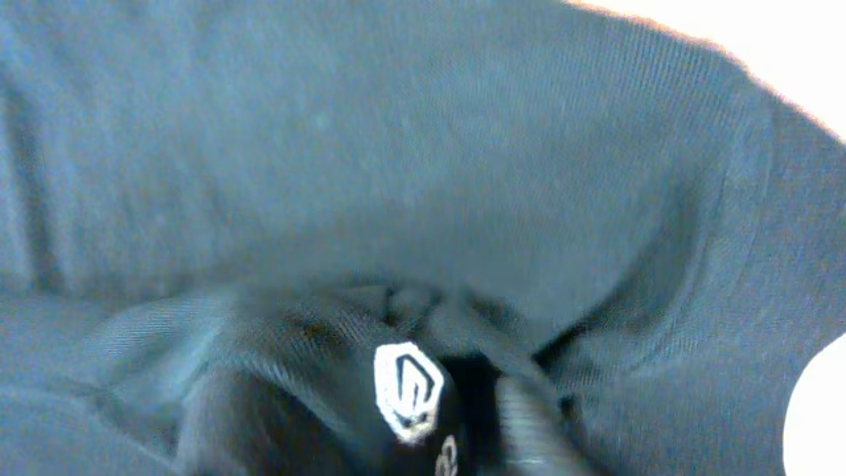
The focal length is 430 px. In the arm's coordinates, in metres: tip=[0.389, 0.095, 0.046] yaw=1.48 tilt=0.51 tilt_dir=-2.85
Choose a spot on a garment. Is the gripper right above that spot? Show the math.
Garment: pixel (518, 152)
Where the gripper would land: (448, 347)
Gap right in the image ≈ 0.022 m
Gap up in the image ≈ 0.064 m
Image right, in the arm's axes = (cos(yaw), sin(yaw)) = (cos(1.48), sin(1.48)) = (0.091, 0.996)
Image up, in the arm's axes = (-sin(yaw), cos(yaw)) = (-0.996, 0.091)
Move = gap right × image right + gap up × image up = 0.022 × (0.091, 0.996) + 0.064 × (-0.996, 0.091) = (-0.062, 0.028) m
New position = tip + move = (0.389, 0.095) + (-0.062, 0.028) = (0.327, 0.123) m
Length of the move = √((-0.062)² + 0.028²) = 0.068 m
Lined up (within 0.02 m)? 0.068 ≥ 0.02, so no
